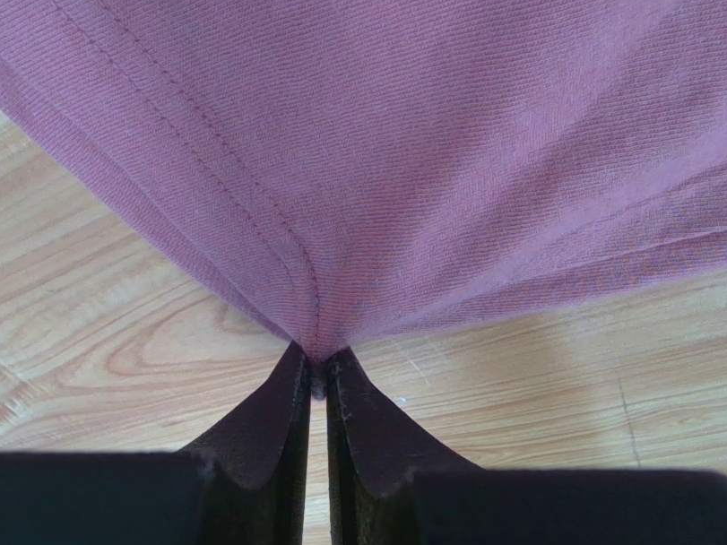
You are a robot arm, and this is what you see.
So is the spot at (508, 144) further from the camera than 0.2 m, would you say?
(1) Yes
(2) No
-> (2)
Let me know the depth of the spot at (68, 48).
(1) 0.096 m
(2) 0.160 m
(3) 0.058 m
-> (1)
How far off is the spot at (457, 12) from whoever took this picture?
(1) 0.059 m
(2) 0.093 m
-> (2)
